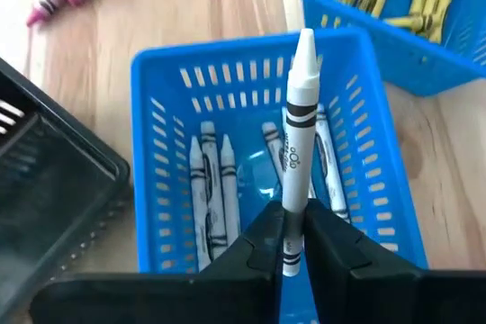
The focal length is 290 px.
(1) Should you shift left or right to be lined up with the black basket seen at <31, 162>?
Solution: Going by the photo, left.
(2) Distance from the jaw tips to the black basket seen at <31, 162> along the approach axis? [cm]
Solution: Something like 7.1cm.
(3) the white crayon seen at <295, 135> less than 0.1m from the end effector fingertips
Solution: yes
